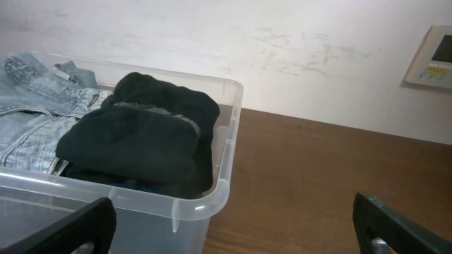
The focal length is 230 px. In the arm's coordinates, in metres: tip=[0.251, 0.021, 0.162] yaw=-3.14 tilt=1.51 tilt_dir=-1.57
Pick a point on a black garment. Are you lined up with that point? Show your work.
Black garment: pixel (129, 143)
Where the gripper would land if lowered straight down: below the picture
Gap right in the picture ≈ -0.076 m
Gap up in the picture ≈ 0.093 m
Picture right, in the arm's axes = (cos(yaw), sin(yaw)) = (cos(-3.14), sin(-3.14)) = (-1.000, -0.002)
Picture up, in the arm's axes = (-sin(yaw), cos(yaw)) = (0.002, -1.000)
Move = gap right × picture right + gap up × picture up = -0.076 × (-1.000, -0.002) + 0.093 × (0.002, -1.000) = (0.076, -0.093) m
New position = tip + move = (0.251, 0.021) + (0.076, -0.093) = (0.327, -0.072) m
Length of the move = √(0.076² + (-0.093)²) = 0.120 m
Lined up (within 0.02 m)? 0.120 ≥ 0.02, so no
